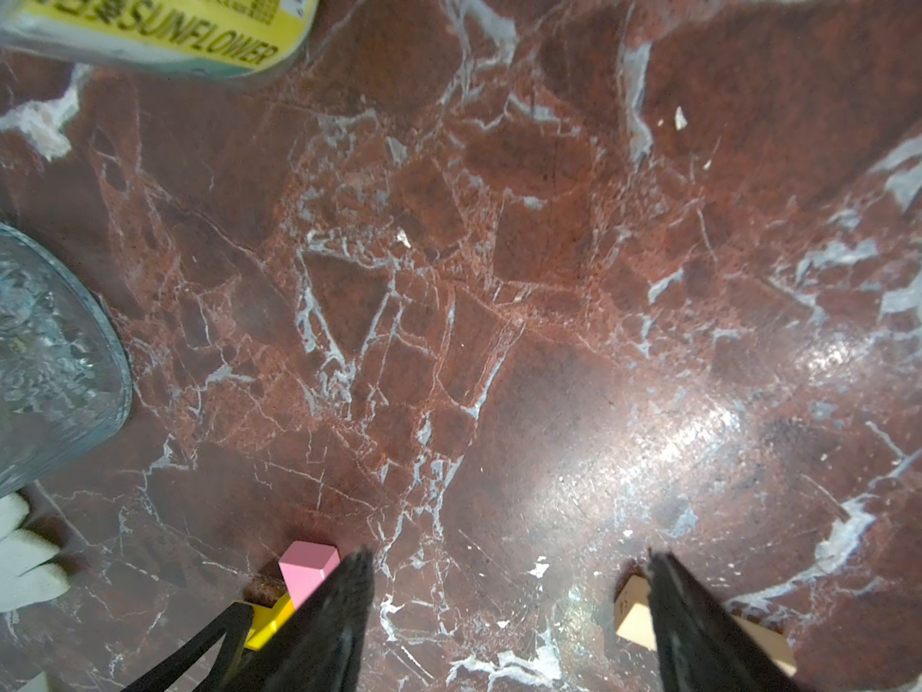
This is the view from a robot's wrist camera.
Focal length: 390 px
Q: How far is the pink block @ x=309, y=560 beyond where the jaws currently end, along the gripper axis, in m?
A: 0.089 m
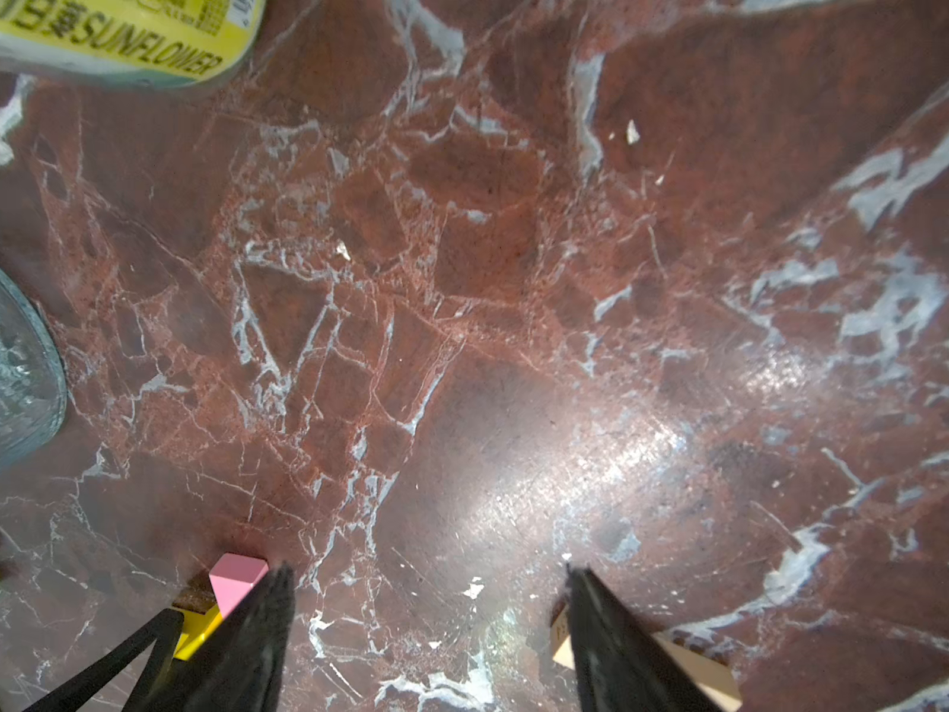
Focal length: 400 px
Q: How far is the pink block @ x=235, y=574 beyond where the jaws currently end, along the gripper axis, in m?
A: 0.092 m
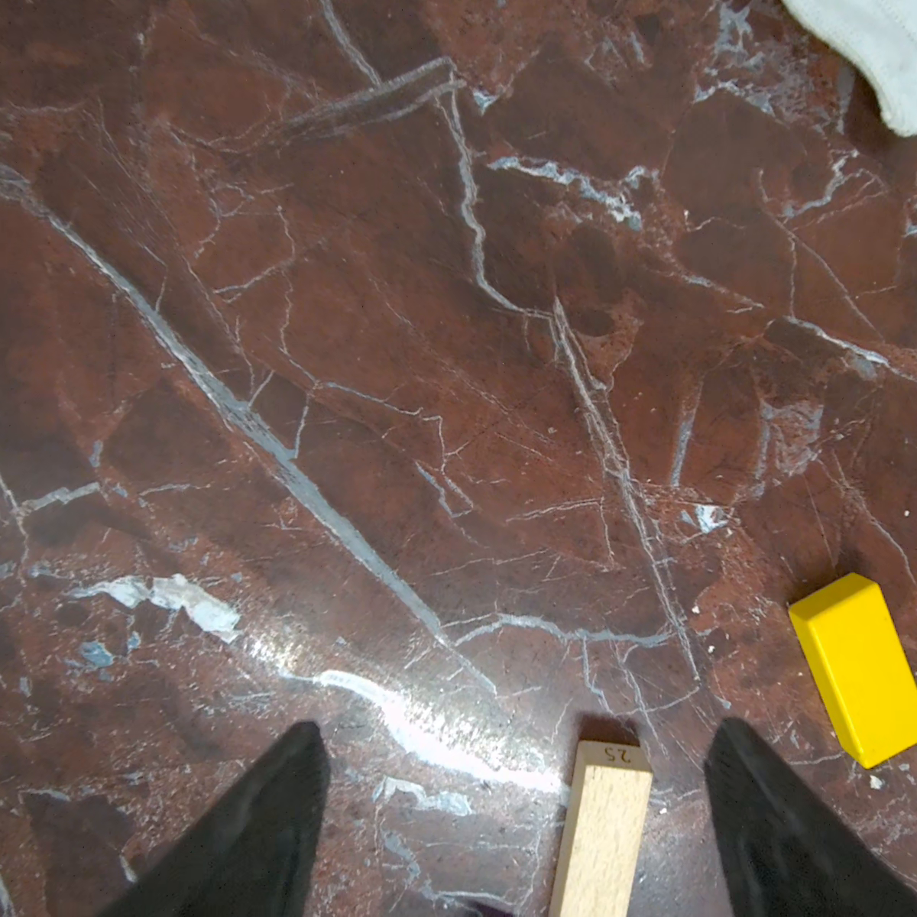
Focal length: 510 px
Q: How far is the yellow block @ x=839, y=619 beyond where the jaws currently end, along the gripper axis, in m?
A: 0.076 m
